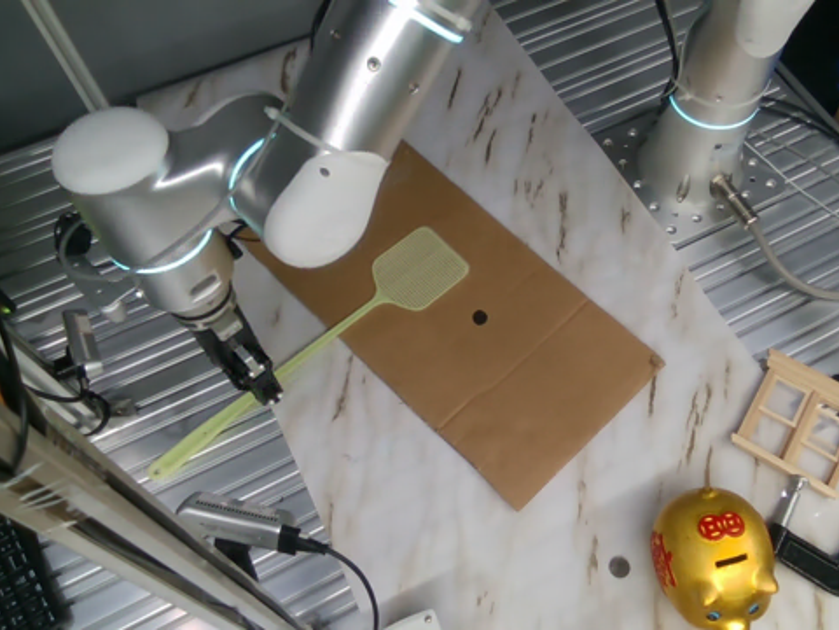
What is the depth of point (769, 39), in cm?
94.6
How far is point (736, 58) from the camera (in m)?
0.97
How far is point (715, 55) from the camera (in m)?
0.98
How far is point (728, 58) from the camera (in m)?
0.97
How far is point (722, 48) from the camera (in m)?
0.97
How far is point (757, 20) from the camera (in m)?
0.90
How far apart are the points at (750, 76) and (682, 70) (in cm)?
8.9
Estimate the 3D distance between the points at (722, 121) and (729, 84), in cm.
6.7
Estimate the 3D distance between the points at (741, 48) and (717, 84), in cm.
6.7
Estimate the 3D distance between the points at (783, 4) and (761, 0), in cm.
3.7
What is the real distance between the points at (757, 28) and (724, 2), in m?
0.05
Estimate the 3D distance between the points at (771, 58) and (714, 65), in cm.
7.0
